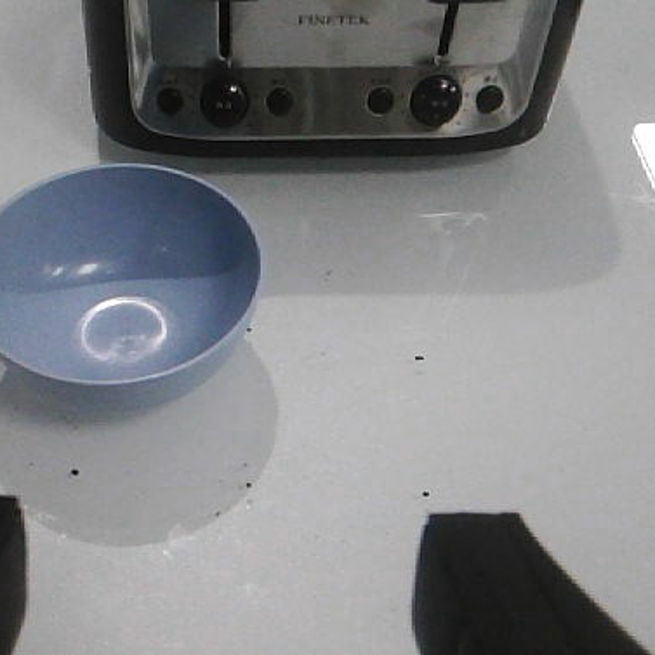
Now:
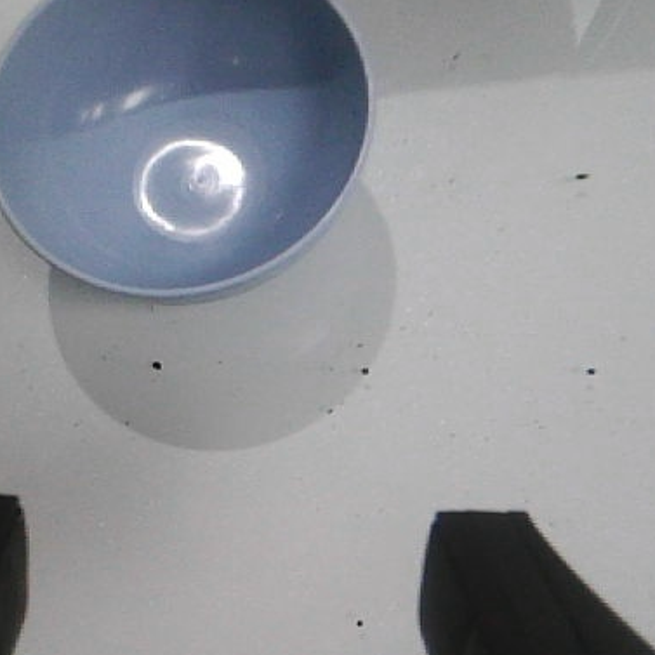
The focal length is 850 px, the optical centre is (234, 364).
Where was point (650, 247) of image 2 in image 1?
[470, 410]
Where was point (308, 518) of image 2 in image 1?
[191, 600]
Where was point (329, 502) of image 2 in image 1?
[210, 588]
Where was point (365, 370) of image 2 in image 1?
[249, 484]
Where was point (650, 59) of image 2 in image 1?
[469, 288]
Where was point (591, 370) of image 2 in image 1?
[426, 493]
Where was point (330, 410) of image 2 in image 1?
[218, 514]
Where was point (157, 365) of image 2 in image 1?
[75, 472]
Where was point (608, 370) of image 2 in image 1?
[440, 496]
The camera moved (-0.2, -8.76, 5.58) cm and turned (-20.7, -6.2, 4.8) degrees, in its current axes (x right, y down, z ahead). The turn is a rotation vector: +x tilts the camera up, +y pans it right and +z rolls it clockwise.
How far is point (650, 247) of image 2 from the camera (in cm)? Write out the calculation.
In image 1: (470, 410)
Lens distortion: small
Corrected for the turn = (470, 410) rotated by (20.7, 6.2, -4.8) degrees = (579, 63)
Parallax in y = 63 - 247 = -184 px
Pixels from centre = 63 - 364 = -301 px
Depth = (focal length * move down - pixels from centre * move ahead) / parallax = (850 * (-8.76) - (-301) * 5.58) / (-184) = (-7446 - (-1679.58)) / (-184) = -5766.42 / (-184) = 31.3 cm
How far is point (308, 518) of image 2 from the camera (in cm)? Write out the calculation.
In image 1: (191, 600)
Lens distortion: small
Corrected for the turn = (191, 600) rotated by (20.7, 6.2, -4.8) degrees = (290, 286)
Parallax in y = 286 - 518 = -232 px
Pixels from centre = 286 - 364 = -78 px
Depth = (focal length * move down - pixels from centre * move ahead) / parallax = (850 * (-8.76) - (-78) * 5.58) / (-232) = (-7446 - (-435.24)) / (-232) = -7010.76 / (-232) = 30.2 cm
